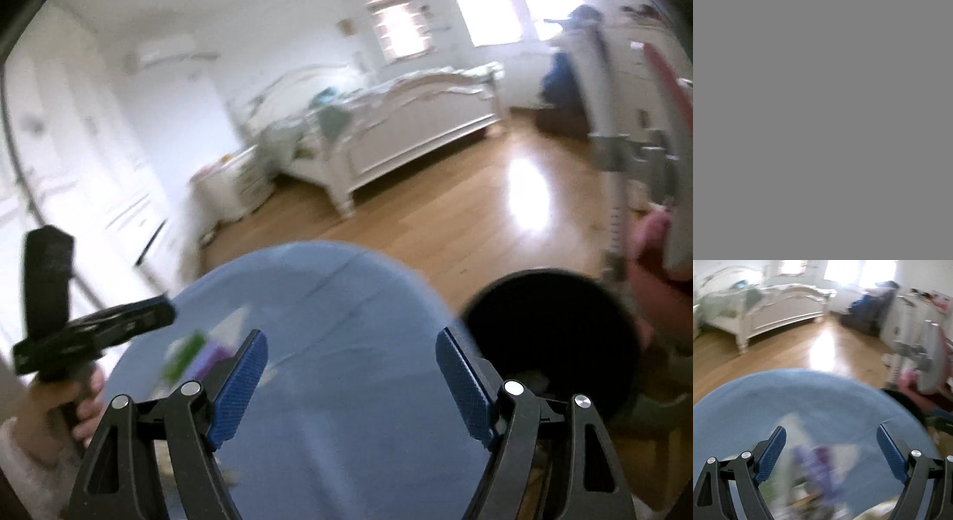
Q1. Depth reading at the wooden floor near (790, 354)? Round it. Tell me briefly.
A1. About 137 cm from the camera.

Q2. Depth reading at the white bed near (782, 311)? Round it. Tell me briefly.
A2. About 141 cm from the camera.

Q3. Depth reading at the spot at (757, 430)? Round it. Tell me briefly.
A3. About 18 cm from the camera.

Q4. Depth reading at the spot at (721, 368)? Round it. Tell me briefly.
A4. About 103 cm from the camera.

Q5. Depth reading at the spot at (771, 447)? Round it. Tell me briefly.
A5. About 8 cm from the camera.

